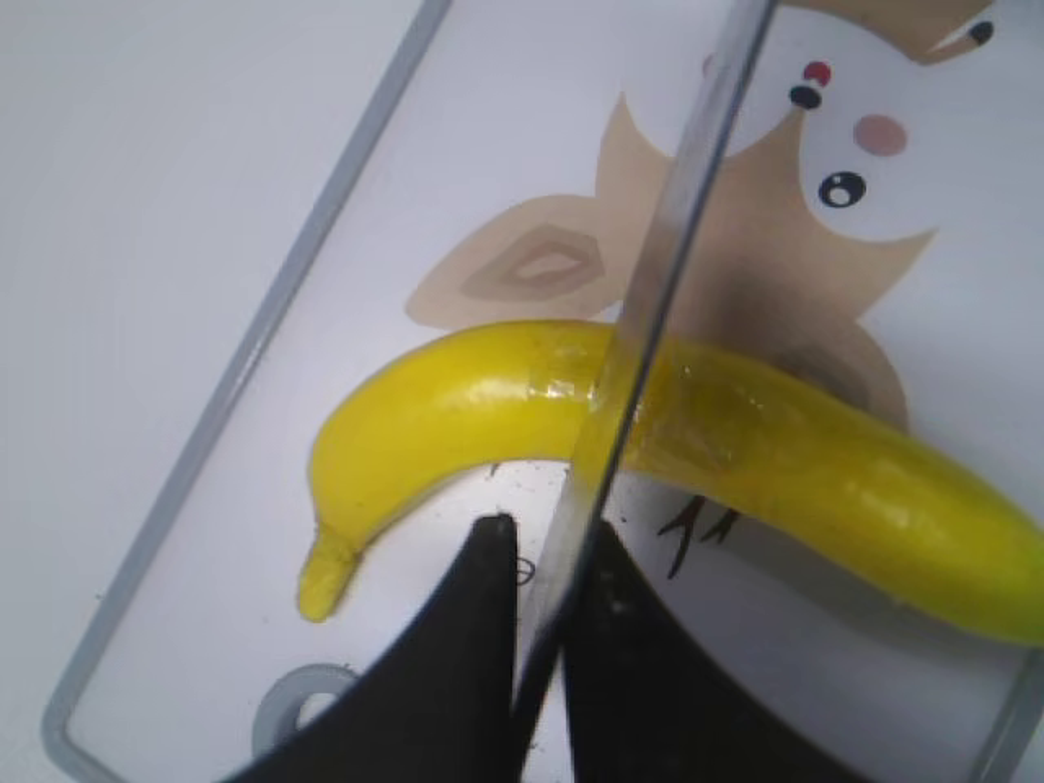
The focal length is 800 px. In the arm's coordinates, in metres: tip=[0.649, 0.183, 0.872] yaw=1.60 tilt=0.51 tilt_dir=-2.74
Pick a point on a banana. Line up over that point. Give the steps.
Banana: pixel (783, 449)
Spot straight below the gripper: (602, 537)
Gap right in the image ≈ 0.041 m
Gap up in the image ≈ 0.023 m
Image right, in the arm's axes = (cos(yaw), sin(yaw)) = (cos(1.60), sin(1.60)) = (-0.029, 1.000)
Image up, in the arm's axes = (-sin(yaw), cos(yaw)) = (-1.000, -0.029)
Move = gap right * image right + gap up * image up = 0.041 * (-0.029, 1.000) + 0.023 * (-1.000, -0.029) = (-0.024, 0.040) m
Goal = tip + move = (0.649, 0.183) + (-0.024, 0.040) = (0.625, 0.223) m
Distance to move = sqrt((-0.024)^2 + 0.040^2) = 0.047 m
Lined up before the move (within 0.02 m)? 0.047 >= 0.02, so no
